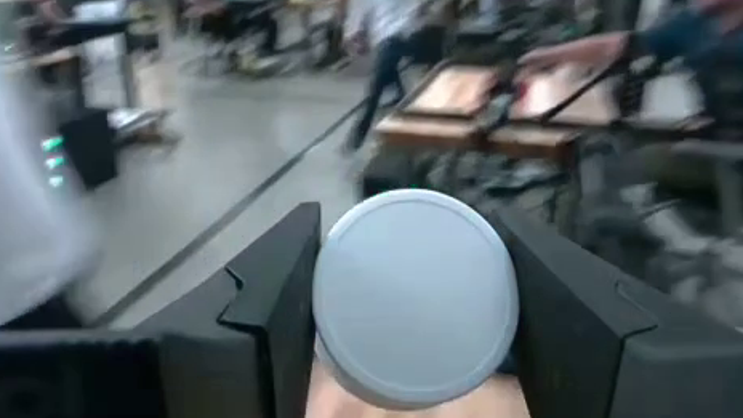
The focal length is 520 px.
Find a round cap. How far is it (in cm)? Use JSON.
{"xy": [413, 300], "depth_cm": 8.6}
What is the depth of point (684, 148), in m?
1.681
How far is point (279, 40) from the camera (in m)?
5.683
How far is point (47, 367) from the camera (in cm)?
3.5
